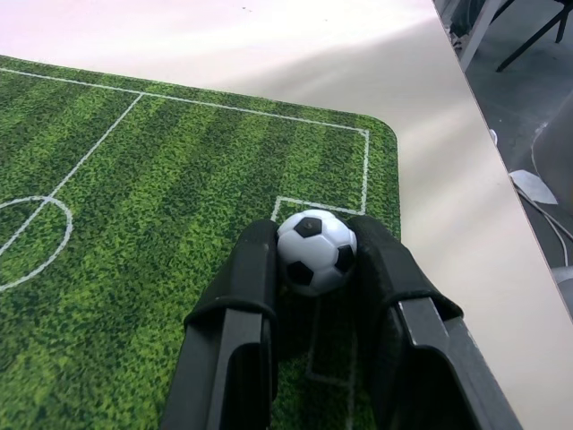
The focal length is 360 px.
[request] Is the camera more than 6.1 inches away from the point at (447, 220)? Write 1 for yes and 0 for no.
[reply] 0
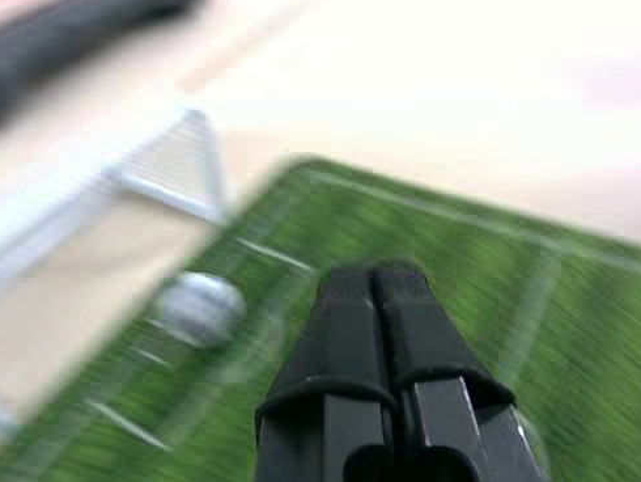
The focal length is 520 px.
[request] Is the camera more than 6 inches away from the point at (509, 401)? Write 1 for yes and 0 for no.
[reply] 0
